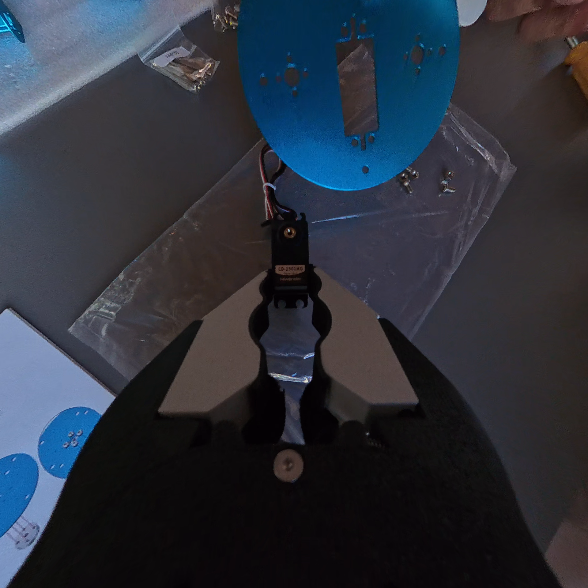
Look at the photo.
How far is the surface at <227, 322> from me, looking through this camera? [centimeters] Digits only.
9.3

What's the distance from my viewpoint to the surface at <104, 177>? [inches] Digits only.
6.8

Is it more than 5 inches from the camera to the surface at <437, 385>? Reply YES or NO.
NO.

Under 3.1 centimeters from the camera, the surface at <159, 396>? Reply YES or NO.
NO.

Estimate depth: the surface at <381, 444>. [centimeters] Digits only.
6.1

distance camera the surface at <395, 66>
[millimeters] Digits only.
132

